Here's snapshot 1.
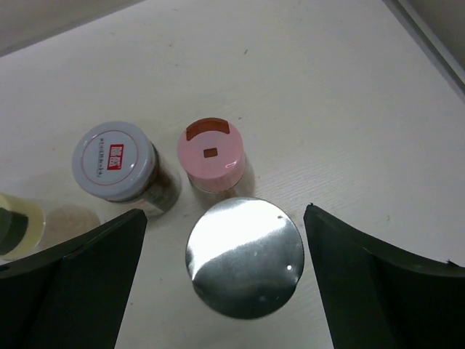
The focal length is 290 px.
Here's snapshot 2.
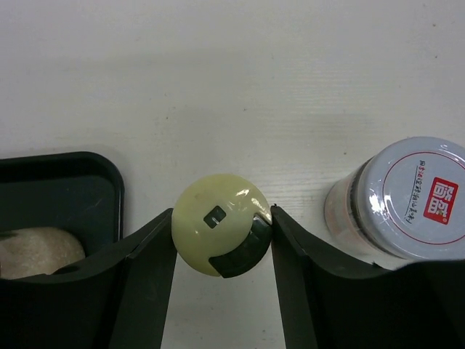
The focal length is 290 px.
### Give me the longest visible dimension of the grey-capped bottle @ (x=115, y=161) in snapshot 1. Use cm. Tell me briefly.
It comes to about 10.5 centimetres.

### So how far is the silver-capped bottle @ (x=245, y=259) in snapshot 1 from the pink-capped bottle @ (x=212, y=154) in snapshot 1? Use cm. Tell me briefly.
approx 8.6 centimetres

